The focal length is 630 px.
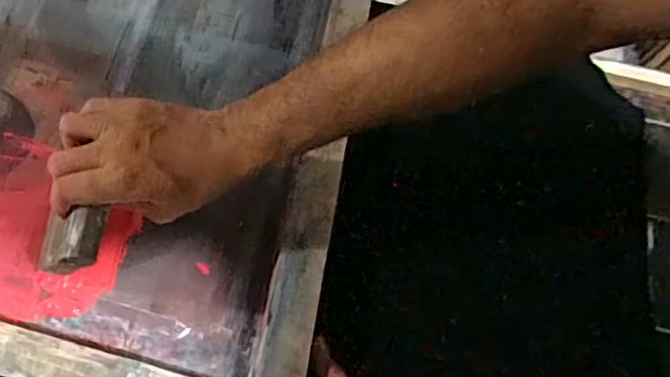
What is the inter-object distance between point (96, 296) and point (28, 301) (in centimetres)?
5.5

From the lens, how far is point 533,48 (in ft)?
1.32

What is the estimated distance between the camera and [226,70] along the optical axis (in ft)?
1.97

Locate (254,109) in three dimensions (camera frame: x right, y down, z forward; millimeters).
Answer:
(-57, -55, 435)

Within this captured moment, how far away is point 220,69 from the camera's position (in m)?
0.60

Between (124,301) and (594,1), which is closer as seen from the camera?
(594,1)

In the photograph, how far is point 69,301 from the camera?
1.587ft

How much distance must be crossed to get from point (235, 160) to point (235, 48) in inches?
8.51

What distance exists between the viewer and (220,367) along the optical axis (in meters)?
0.51

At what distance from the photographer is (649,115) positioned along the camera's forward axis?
69.7cm

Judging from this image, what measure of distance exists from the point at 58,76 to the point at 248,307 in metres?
0.28

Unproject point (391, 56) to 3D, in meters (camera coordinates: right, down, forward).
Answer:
(0.032, -0.084, 0.409)

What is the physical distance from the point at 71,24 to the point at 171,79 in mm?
117

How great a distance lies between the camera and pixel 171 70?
0.59 m

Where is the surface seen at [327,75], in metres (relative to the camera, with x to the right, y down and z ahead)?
(-0.007, -0.075, 0.419)

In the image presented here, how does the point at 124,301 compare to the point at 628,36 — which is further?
the point at 124,301

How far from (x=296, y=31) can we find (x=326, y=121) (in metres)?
0.24

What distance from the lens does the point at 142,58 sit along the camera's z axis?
58.0 cm

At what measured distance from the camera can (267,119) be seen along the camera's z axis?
0.43m

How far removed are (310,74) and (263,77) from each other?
0.654ft
